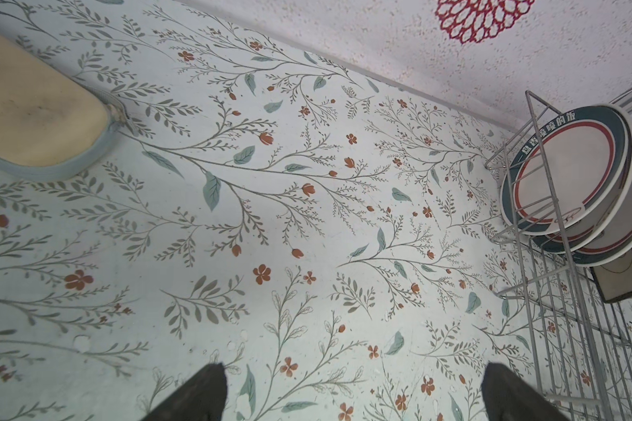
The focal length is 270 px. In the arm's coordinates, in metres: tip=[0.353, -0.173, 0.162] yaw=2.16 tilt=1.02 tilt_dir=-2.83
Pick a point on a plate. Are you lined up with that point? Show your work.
Plate: pixel (625, 230)
Spot straight below the gripper: (272, 380)
Error right in the image ≈ 0.402 m
Error up in the image ≈ 0.152 m
Image right, in the arm's axes = (cos(yaw), sin(yaw)) = (cos(2.16), sin(2.16)) = (-0.556, 0.831)
Image up, in the arm's axes = (-sin(yaw), cos(yaw)) = (-0.831, -0.556)
Move = error right * image right + error up * image up = 0.402 * (-0.556, 0.831) + 0.152 * (-0.831, -0.556) = (-0.350, 0.250) m
Goal = tip + move = (0.353, -0.173) + (-0.350, 0.250) = (0.003, 0.077) m
Length of the move = sqrt((-0.350)^2 + 0.250^2) = 0.430 m
Lined up (within 0.02 m)? 0.430 >= 0.02, so no
